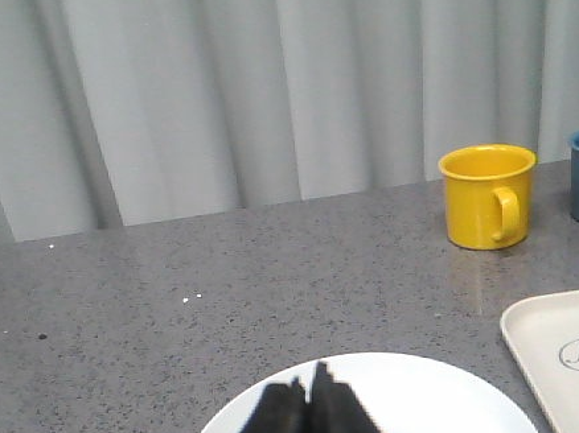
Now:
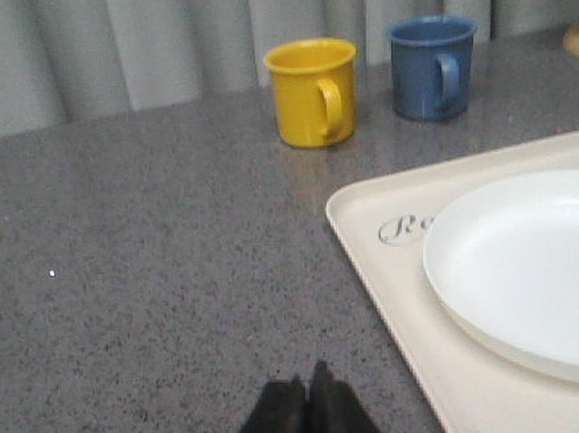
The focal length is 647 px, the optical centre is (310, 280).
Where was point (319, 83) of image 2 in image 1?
[495, 190]
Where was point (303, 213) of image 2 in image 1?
[473, 321]
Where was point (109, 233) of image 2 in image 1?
[278, 324]
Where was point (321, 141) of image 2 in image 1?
[493, 245]
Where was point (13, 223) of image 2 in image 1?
[191, 306]
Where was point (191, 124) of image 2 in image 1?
[357, 217]
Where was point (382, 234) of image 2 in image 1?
[563, 356]
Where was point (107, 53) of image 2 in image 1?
[285, 147]
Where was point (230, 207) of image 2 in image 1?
[397, 309]
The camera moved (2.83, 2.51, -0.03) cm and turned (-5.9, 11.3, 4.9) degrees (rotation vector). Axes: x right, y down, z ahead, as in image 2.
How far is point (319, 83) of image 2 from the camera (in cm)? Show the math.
Same point in image 1: (495, 190)
Lens distortion: small
With the camera's turn undone = (495, 190) rotated by (5.9, -11.3, -4.9) degrees = (354, 115)
Parallax in x = 354 - 319 = 35 px
Pixels from centre = 354 - 310 = 44 px
Depth = (focal length × move right - pixels from centre × move ahead) / parallax = (647 × 2.83 - 44 × (-0.03)) / 35 = (1831.01 - (-1.32)) / 35 = 1832.33 / 35 = 52.4 cm
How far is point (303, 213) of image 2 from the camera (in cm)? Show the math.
Same point in image 1: (473, 321)
Lens distortion: small
With the camera's turn undone = (473, 321) rotated by (5.9, -11.3, -4.9) degrees = (342, 246)
Parallax in x = 342 - 303 = 39 px
Pixels from centre = 342 - 310 = 32 px
Depth = (focal length × move right - pixels from centre × move ahead) / parallax = (647 × 2.83 - 32 × (-0.03)) / 39 = (1831.01 - (-0.96)) / 39 = 1831.97 / 39 = 47.0 cm
